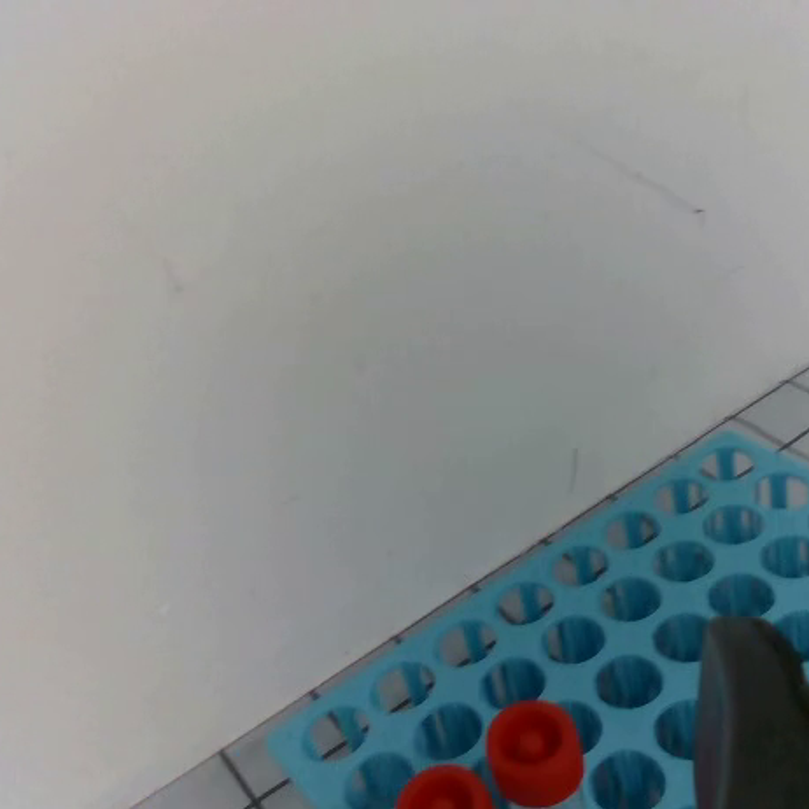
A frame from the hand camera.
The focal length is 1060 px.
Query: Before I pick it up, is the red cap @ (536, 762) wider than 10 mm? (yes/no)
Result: Yes.
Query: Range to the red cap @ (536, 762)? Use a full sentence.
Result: The distance between the lens and the red cap @ (536, 762) is 346 mm.
